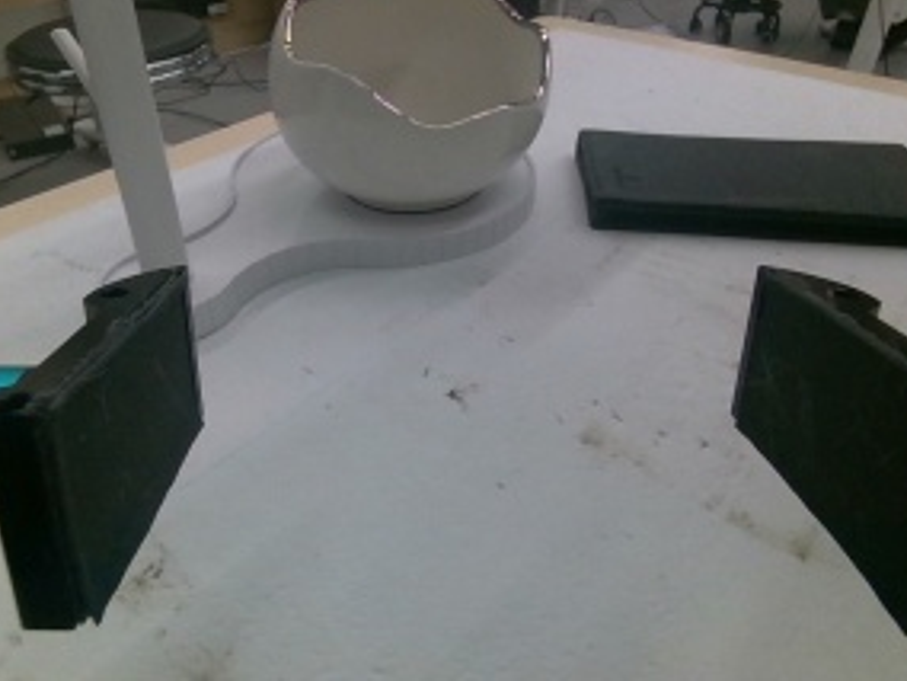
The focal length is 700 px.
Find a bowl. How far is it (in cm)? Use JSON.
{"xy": [410, 91], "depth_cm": 38.6}
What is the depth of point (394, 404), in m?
0.255
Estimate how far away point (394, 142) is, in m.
0.296
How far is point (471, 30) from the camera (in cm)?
36.7
